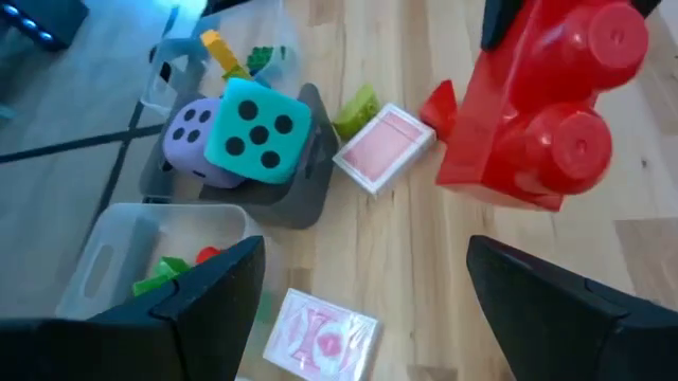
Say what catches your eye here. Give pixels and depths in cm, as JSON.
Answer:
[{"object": "dark tray", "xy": [302, 201], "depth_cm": 32.5}]

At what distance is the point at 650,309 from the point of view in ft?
0.204

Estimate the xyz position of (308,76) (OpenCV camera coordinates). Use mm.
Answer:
(-44, -161, 469)

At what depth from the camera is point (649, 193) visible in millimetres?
276

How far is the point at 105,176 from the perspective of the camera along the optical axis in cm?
196.8

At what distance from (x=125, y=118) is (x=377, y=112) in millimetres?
2284

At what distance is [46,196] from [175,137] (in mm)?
2362

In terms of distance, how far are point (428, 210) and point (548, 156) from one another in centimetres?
24.3

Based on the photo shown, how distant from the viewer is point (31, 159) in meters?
2.319

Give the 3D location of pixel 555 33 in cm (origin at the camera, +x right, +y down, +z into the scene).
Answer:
(6.3, -4.7, 10.0)

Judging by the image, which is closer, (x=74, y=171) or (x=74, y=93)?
(x=74, y=171)

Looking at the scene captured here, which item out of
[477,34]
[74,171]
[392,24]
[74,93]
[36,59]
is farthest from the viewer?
[36,59]

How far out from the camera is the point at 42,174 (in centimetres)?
219.9

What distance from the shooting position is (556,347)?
0.233 ft

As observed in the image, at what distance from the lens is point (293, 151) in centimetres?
31.0

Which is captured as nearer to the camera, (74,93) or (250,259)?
(250,259)

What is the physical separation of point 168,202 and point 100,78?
2.731 m

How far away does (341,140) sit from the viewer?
40.5 centimetres
